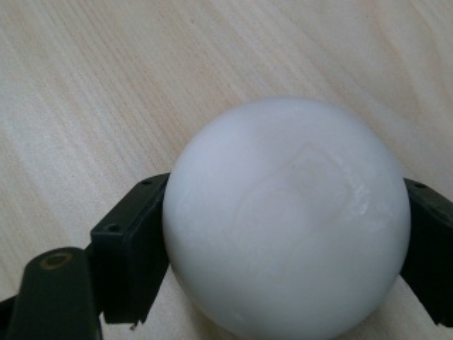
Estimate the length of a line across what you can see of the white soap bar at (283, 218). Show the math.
Physical span ≈ 6.0 cm
Edge pixels: (163, 218), (409, 218)
Span in the image = 409 − 163 = 246 px
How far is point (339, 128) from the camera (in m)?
0.073
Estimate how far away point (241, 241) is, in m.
0.067
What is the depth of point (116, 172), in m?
0.113
